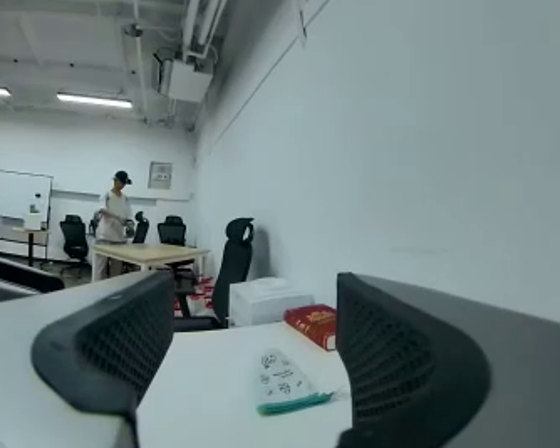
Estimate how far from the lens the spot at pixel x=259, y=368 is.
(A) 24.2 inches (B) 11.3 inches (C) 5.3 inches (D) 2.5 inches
(A) 24.2 inches
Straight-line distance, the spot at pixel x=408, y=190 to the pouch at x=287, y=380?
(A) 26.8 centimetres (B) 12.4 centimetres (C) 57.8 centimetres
(C) 57.8 centimetres
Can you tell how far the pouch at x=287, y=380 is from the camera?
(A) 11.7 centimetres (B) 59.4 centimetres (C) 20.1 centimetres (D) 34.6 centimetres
(B) 59.4 centimetres
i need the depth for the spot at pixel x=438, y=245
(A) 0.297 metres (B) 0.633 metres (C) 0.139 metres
(B) 0.633 metres
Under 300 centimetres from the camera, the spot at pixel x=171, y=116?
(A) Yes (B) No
(B) No
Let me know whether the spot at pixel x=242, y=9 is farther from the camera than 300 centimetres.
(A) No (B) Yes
(A) No
